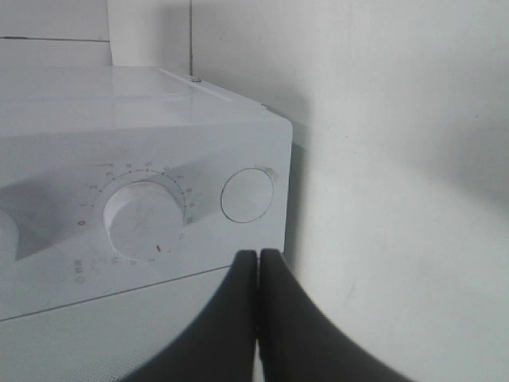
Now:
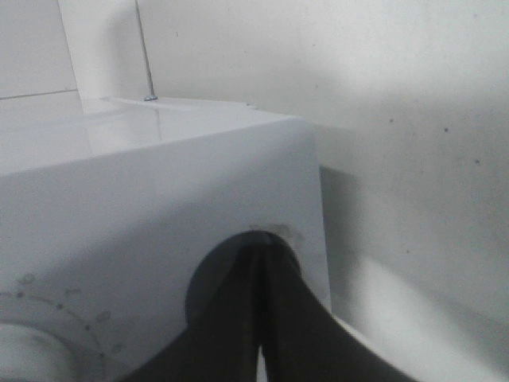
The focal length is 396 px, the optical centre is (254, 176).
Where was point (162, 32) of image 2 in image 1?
[209, 32]
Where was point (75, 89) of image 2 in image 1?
[108, 40]
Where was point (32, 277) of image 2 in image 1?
[168, 167]
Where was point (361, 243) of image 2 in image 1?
[307, 186]
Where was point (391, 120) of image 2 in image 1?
[328, 128]
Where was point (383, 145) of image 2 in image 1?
[323, 139]
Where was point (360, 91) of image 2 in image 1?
[318, 110]
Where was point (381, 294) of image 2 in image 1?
[312, 213]
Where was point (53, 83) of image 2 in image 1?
[90, 32]
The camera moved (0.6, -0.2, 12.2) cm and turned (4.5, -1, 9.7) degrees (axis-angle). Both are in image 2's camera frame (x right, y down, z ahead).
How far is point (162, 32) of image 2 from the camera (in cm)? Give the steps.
In image 1: (209, 32)
Lens distortion: small
Corrected for the turn = (209, 32) rotated by (-4.5, 1, -9.7) degrees = (197, 75)
Parallax in y = 75 - 32 = 43 px
Pixels from centre = 75 - 176 = -101 px
Depth = (focal length * move down - pixels from centre * move ahead) / parallax = (396 * (-0.2) - (-101) * 12.2) / 43 = (-79.2 - (-1232.2)) / 43 = 1153 / 43 = 26.8 cm
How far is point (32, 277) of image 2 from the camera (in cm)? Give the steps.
In image 1: (168, 167)
Lens distortion: small
Corrected for the turn = (168, 167) rotated by (-4.5, 1, -9.7) degrees = (177, 212)
Parallax in x = 177 - 32 = 145 px
Pixels from centre = 177 - 254 = -77 px
Depth = (focal length * move right - pixels from centre * move ahead) / parallax = (396 * 0.6 - (-77) * 12.2) / 145 = (237.6 - (-939.4)) / 145 = 1177 / 145 = 8.1 cm
